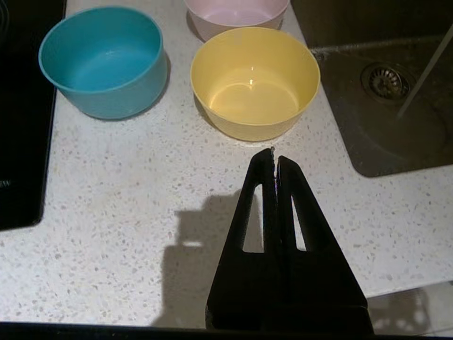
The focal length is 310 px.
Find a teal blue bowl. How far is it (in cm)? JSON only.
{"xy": [102, 55], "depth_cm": 32.4}
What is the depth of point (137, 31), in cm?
31.0
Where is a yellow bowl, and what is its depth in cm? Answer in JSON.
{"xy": [255, 69], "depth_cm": 32.2}
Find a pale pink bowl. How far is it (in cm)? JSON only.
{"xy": [219, 15], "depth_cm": 38.0}
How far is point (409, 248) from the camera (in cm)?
25.1
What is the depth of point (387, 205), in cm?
26.6
